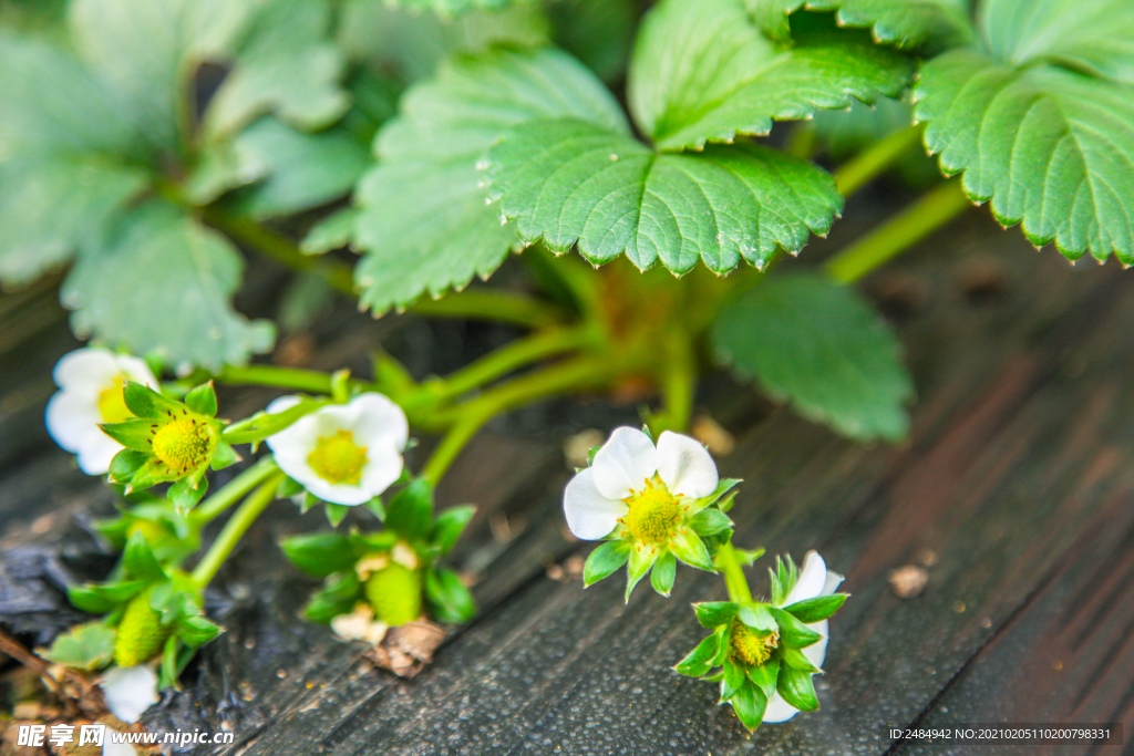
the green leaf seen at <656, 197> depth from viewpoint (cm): 16.2
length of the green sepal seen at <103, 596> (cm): 1.2
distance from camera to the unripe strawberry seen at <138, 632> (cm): 16.6
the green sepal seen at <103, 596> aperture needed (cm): 0.5
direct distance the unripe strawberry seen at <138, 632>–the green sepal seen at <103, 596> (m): 0.008
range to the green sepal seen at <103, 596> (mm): 166
